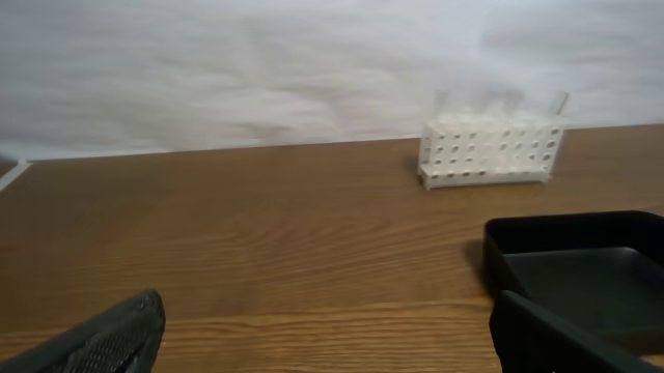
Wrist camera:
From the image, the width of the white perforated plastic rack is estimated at 9.3cm.
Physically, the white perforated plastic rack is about 18.8cm in length.
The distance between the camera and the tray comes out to 33.9cm.
